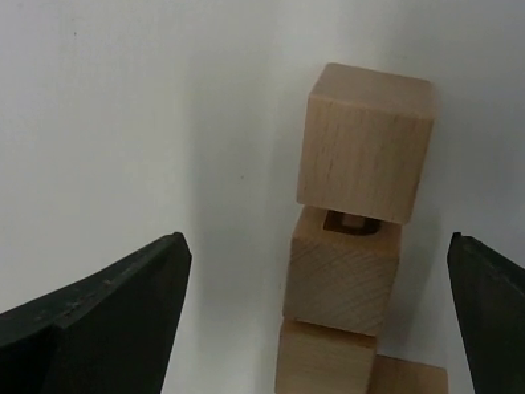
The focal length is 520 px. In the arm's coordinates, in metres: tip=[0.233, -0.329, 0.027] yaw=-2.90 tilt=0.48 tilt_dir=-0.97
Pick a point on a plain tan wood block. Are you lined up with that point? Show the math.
Plain tan wood block: pixel (341, 272)
Going straight down, the gripper lands at: (315, 248)
Gap right in the picture ~ 0.009 m
Gap up in the picture ~ -0.002 m
Picture right, in the arm's axes = (cos(yaw), sin(yaw)) = (cos(-2.90), sin(-2.90)) = (-0.971, -0.239)
Picture up, in the arm's axes = (-sin(yaw), cos(yaw)) = (0.239, -0.971)
Move = gap right * picture right + gap up * picture up = 0.009 * (-0.971, -0.239) + (-0.002) * (0.239, -0.971) = (-0.009, 0.000) m
New position = tip + move = (0.233, -0.329) + (-0.009, 0.000) = (0.224, -0.329) m
Distance to move = sqrt((-0.009)**2 + 0.000**2) = 0.009 m
Lined up (within 0.02 m)? 0.009 < 0.02, so yes
